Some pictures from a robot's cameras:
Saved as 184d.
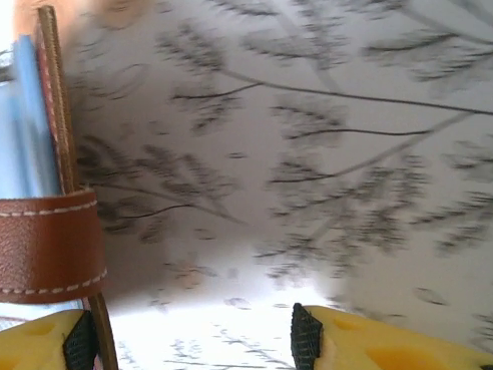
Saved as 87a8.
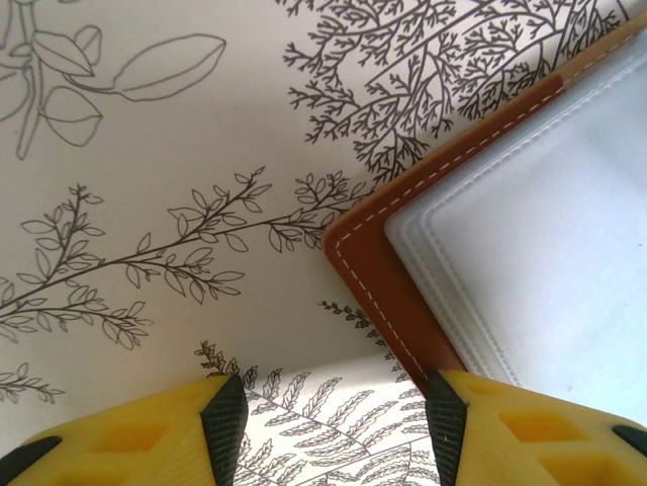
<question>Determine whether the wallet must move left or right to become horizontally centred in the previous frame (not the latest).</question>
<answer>right</answer>
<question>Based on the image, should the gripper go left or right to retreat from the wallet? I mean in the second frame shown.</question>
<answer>left</answer>
